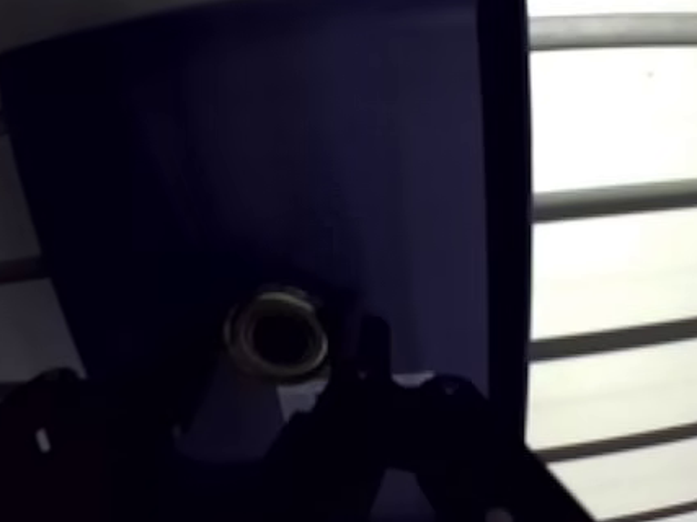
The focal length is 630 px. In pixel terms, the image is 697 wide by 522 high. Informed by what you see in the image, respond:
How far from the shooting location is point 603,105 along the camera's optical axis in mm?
158

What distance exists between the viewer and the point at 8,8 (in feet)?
0.50

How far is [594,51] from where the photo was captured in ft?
0.50

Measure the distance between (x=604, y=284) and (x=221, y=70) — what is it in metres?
0.13

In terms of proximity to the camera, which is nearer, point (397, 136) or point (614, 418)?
point (397, 136)

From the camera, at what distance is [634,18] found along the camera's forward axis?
0.15m

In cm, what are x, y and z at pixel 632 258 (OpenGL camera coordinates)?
(8.7, 0.1, -17.8)

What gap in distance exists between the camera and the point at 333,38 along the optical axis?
149 millimetres

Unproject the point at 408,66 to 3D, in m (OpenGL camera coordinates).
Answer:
(0.015, 0.049, -0.151)

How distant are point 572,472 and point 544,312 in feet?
0.25

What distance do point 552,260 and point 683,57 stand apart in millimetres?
72

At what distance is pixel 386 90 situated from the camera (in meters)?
0.15

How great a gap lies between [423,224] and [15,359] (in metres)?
0.16

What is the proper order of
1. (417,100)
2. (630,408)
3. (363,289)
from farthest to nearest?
(630,408) > (363,289) > (417,100)

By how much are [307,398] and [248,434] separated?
0.092 ft

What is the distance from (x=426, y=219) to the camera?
6.67 inches

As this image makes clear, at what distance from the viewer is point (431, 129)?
0.16 meters

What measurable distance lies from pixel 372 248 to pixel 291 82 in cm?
5.1

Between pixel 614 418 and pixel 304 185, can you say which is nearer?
pixel 304 185

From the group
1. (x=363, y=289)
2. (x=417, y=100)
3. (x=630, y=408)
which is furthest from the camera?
(x=630, y=408)

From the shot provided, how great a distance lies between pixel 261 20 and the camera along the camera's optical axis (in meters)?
0.15

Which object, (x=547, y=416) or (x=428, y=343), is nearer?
(x=428, y=343)

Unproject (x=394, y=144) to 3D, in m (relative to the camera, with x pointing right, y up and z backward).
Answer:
(0.012, 0.030, -0.161)
